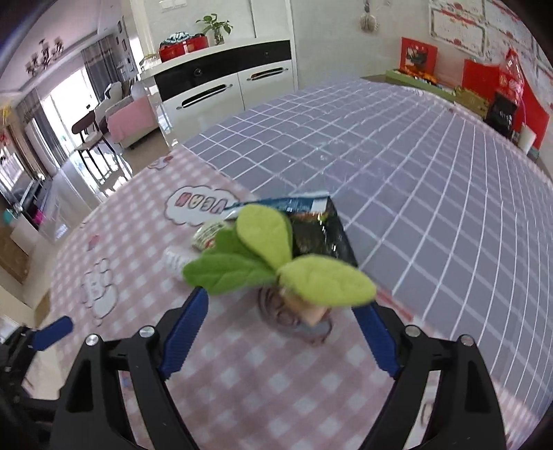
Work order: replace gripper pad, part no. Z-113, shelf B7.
Estimate the true distance between the purple grid tablecloth at (415, 166) and the pink checked tablecloth at (242, 381). around 292 mm
Please tell me the depth of the pink checked tablecloth at (242, 381) as seen from the camera. around 114 mm
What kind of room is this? A home living or dining area
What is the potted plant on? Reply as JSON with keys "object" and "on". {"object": "potted plant", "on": "white cabinet with a black top edge"}
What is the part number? Z-113
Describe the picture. Black gripper fingers reach toward a green leaf-shaped item lying over a few small packages on a checked tablecloth, with a white cabinet and chairs in the background.
